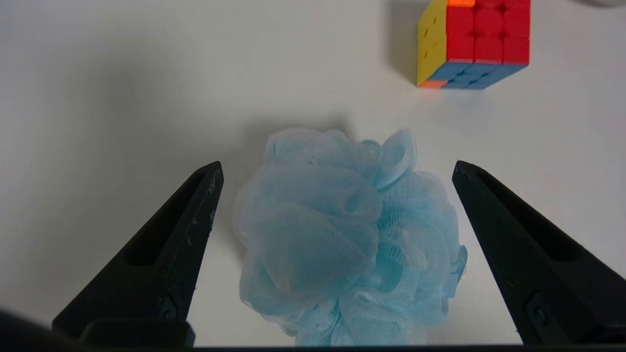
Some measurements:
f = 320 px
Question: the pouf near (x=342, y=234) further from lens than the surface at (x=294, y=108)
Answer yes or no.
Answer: no

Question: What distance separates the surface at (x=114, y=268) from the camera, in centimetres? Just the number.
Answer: 7.0

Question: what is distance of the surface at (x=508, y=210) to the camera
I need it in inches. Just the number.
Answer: 3.5

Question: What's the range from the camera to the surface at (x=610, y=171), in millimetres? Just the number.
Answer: 255

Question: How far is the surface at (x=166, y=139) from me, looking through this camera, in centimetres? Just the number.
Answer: 25.4

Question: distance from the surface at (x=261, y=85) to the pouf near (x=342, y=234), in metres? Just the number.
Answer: 0.160

